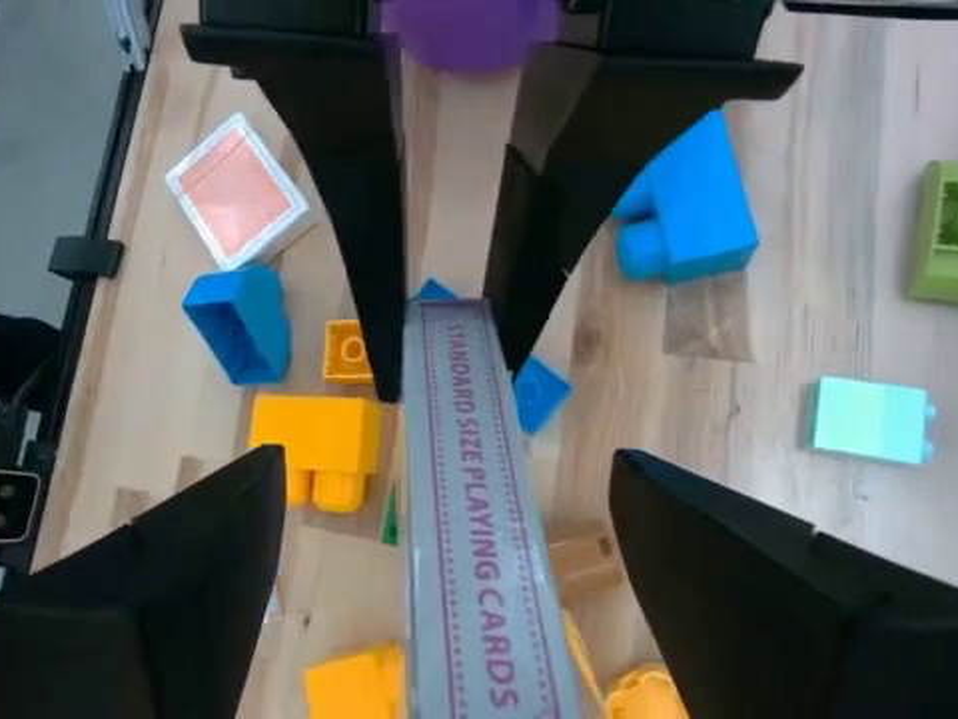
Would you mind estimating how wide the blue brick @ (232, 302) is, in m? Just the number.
0.049
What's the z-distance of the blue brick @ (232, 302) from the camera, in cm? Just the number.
33.1
